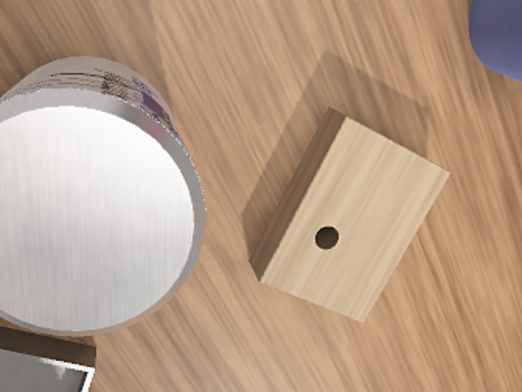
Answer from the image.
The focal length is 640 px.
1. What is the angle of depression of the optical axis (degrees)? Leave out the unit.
70
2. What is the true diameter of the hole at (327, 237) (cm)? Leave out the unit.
1.1
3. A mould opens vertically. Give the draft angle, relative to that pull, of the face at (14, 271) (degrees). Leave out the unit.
90
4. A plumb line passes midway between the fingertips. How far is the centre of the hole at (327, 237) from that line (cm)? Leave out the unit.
6.3
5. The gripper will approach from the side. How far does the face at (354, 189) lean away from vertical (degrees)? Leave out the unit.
90
